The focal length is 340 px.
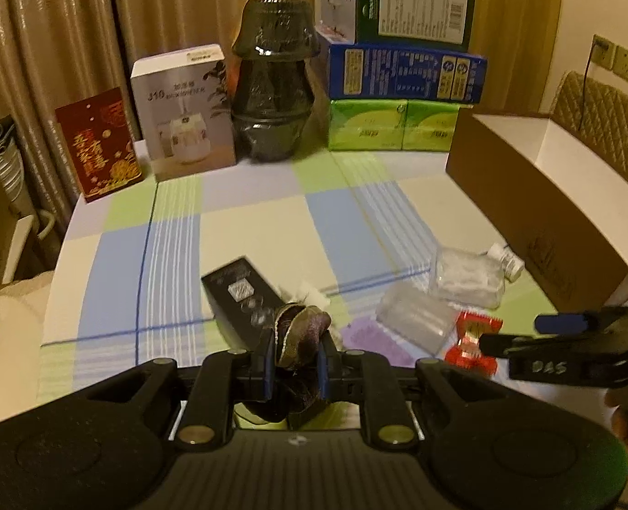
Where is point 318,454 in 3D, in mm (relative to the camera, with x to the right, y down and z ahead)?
(1, 37, 56)

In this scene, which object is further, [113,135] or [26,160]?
[26,160]

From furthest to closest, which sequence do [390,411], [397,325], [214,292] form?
[397,325], [214,292], [390,411]

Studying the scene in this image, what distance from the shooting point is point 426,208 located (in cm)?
45.8

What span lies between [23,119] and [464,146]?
149.5 cm

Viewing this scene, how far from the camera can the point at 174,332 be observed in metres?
0.31

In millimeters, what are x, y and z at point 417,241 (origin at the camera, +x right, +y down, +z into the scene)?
(129, -17, 411)

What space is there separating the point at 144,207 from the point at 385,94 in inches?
15.99

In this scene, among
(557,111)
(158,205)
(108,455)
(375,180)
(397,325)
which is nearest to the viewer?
(108,455)

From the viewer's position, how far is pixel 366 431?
0.210 feet

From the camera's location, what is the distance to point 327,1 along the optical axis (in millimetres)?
515

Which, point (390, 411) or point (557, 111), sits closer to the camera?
point (390, 411)

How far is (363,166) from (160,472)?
52.3 cm

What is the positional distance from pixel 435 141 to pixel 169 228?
1.504ft

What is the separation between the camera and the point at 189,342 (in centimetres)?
30.5

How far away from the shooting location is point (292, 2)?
36.9cm

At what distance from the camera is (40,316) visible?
0.58 meters

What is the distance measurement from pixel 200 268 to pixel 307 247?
127mm

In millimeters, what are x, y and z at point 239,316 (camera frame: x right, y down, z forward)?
(-54, 45, 241)

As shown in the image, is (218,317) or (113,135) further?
(113,135)

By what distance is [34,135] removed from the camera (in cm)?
97.0

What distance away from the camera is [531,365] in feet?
0.56

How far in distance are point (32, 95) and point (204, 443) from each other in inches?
60.98
